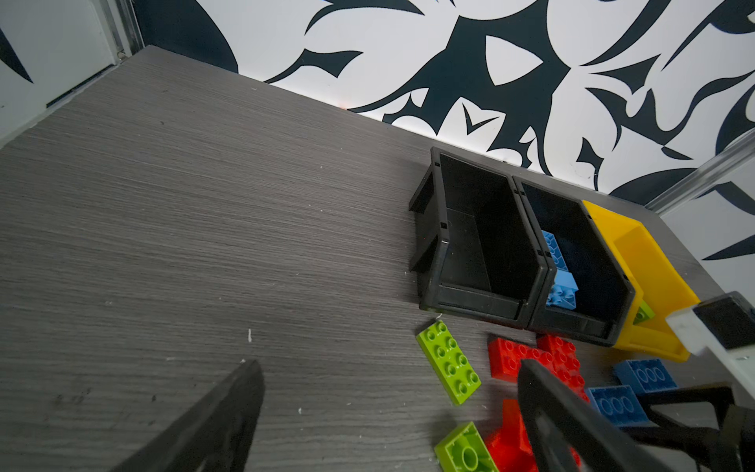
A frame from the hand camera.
depth of the yellow bin
Tell me briefly. -> Estimated at 37 cm.
I'm curious how wide the studs-up green brick @ <457, 376> is. Tell me briefly. -> About 3 cm, judging by the image.
What depth would a depth sensor at the camera report for the lime green lego @ <462, 453>? Tell me briefly. -> 20 cm.
